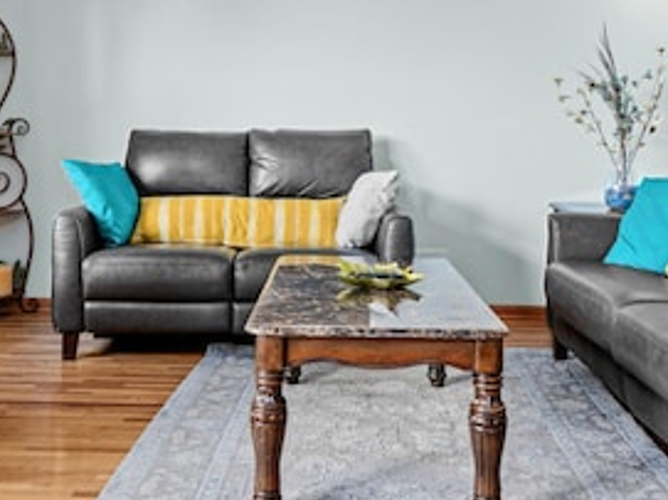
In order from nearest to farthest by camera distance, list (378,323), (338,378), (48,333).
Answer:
(378,323), (338,378), (48,333)

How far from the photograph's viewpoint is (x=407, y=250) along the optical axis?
3.66 m

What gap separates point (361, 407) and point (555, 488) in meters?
0.83

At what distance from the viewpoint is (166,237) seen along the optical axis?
4023 millimetres

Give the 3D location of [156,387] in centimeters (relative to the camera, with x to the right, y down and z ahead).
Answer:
(-68, 52, 326)

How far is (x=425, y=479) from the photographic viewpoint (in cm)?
239

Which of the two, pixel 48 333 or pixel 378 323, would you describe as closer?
pixel 378 323

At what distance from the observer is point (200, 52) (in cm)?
448

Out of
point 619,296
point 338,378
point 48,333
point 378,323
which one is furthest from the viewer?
point 48,333

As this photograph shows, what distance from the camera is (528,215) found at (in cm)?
454

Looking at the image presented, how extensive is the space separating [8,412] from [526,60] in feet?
10.1

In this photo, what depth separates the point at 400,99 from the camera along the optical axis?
448cm

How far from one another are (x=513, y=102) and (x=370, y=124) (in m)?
0.78

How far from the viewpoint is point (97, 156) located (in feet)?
15.0

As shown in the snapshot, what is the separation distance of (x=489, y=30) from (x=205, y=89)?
158 cm

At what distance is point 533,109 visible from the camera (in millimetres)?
4474

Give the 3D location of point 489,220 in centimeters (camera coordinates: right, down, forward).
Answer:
(85, -17, 455)

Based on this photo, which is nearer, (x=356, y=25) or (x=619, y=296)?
(x=619, y=296)

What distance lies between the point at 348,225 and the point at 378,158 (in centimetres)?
76

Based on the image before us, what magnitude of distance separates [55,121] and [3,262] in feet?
2.66

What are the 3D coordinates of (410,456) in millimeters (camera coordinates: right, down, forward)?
(228, 608, 2551)

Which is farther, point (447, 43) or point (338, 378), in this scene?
point (447, 43)

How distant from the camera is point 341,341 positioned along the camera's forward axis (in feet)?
6.79
